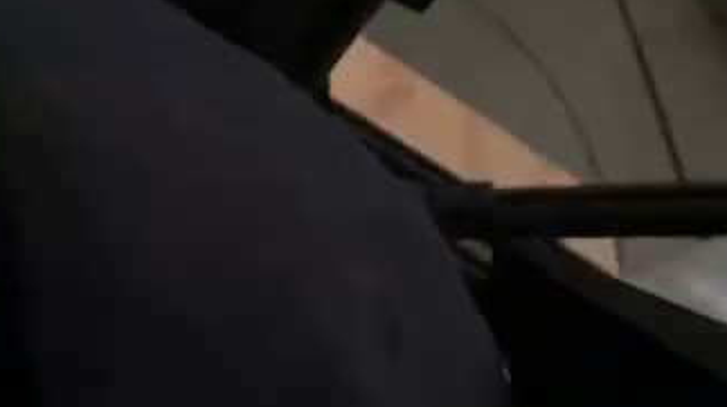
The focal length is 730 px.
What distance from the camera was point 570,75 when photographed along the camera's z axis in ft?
9.567

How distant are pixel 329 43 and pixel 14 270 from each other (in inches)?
4.06

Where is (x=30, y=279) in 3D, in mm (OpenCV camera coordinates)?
(-36, 8, 74)

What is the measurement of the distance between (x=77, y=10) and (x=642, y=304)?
0.241ft

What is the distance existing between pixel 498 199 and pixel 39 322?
1.009ft

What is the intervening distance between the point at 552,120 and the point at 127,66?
264.3cm

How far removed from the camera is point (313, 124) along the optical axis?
0.086 metres

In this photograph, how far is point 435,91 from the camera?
0.532 metres

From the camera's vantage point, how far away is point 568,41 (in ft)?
10.121

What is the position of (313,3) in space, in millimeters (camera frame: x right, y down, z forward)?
(-11, -42, 152)

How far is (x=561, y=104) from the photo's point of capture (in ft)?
8.949

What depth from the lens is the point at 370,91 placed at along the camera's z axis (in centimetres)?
47.6

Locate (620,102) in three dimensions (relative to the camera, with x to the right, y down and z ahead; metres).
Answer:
(0.983, -0.404, 3.058)

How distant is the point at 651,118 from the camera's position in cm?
317.5

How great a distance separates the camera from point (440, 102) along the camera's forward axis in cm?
52.9

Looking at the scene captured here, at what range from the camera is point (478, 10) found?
2752 millimetres
